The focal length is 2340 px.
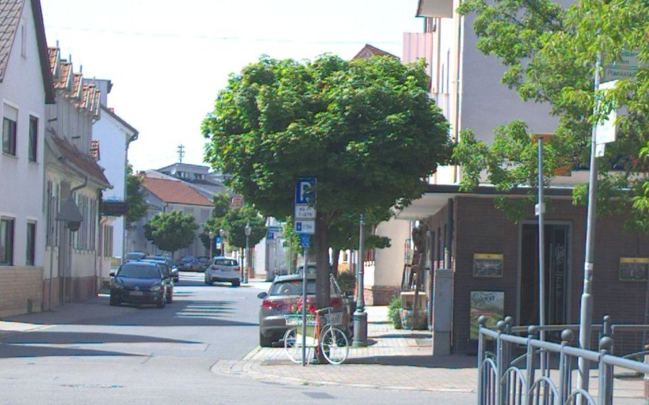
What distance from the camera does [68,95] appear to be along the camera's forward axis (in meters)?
65.9

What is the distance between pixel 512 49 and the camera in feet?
113

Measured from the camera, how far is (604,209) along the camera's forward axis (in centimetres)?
4030

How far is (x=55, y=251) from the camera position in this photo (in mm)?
65002

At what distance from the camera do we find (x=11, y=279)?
2231 inches

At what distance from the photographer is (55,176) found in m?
64.0

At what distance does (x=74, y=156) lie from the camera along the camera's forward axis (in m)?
66.5

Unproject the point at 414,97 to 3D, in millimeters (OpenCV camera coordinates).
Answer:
(1433, -1671, 37418)

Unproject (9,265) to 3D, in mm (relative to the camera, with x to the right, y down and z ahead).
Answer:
(-7598, 1511, 56677)

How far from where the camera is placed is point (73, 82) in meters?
65.8

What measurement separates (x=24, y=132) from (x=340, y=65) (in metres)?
21.4

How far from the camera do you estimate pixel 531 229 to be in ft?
132

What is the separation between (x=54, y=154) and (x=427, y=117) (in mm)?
27145

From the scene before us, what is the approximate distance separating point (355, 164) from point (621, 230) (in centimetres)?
562

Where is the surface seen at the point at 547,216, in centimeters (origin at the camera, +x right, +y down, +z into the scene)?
(384, 25, 4038)

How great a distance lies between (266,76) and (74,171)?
3144cm
